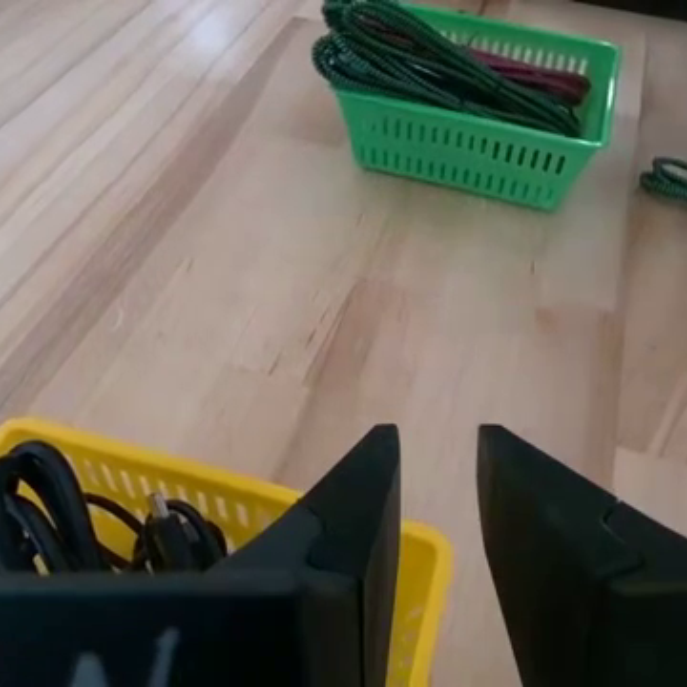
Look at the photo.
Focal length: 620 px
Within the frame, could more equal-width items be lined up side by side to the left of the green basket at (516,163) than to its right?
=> yes
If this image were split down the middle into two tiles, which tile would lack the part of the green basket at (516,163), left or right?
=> left
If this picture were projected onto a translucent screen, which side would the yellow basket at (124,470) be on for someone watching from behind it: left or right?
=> right
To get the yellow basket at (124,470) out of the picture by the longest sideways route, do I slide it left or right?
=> right
